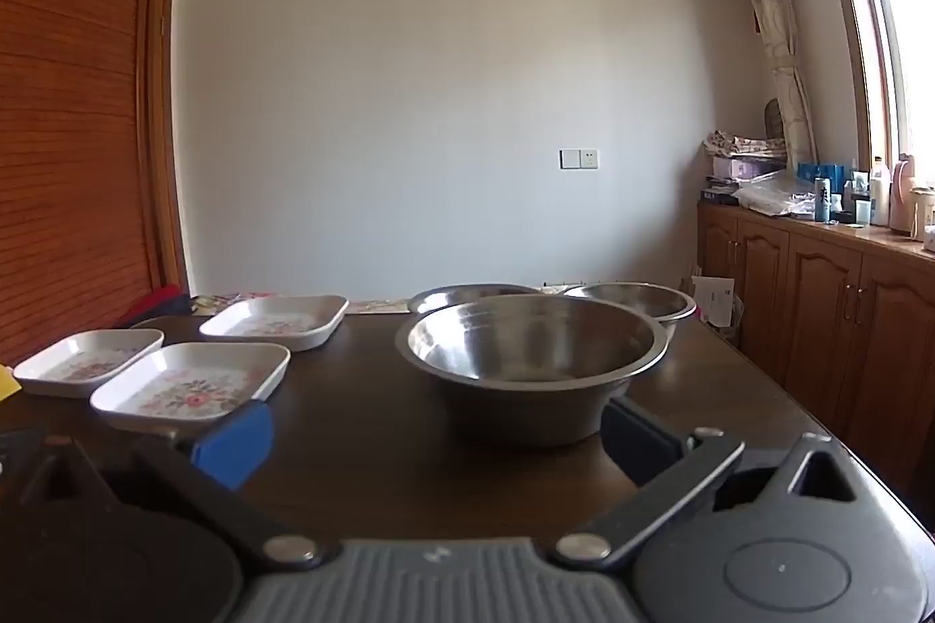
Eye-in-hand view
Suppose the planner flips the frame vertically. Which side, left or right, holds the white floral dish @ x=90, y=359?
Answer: left
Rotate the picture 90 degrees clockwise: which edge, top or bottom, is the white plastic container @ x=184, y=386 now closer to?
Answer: top
